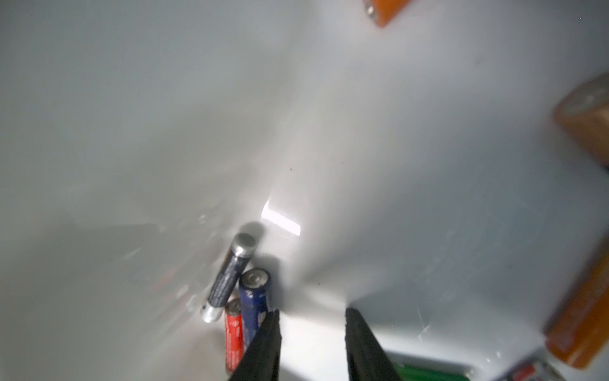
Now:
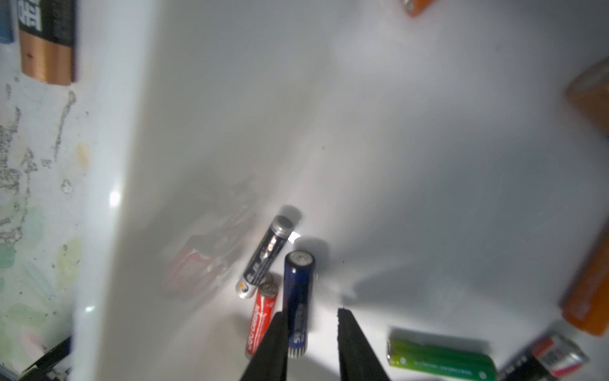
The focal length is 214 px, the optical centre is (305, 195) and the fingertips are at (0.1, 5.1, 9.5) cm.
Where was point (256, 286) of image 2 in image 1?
[222, 308]
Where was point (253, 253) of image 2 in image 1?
[216, 276]
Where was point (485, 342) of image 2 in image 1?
[466, 365]
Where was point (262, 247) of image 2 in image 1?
[222, 269]
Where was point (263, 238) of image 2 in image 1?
[225, 259]
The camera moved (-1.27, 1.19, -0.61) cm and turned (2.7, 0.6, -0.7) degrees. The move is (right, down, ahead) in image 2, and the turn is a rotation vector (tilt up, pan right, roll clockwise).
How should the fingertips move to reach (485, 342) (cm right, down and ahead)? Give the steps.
Same point in image 1: (466, 365)
Lens distortion: small
With the camera's turn undone = (466, 365) rotated by (-2.7, -0.6, 0.7) degrees = (467, 383)
Disparity in y = 383 − 342 = 41 px
Pixels from centre = 383 − 195 = 188 px
Depth = (focal length × move down − pixels from centre × move ahead) / disparity = (214 × 1.19 − 188 × (-0.61)) / 41 = (254.66 − (-114.68)) / 41 = 369.34 / 41 = 9.0 cm
Right of the camera ≈ 7.6 cm
Down from the camera ≈ 5.8 cm
Offset = (right, down, depth) − fingertips = (7.6, 5.8, 9.0) − (0.1, 5.1, 9.5) = (7.5, 0.7, -0.5) cm
Between the fingers? no
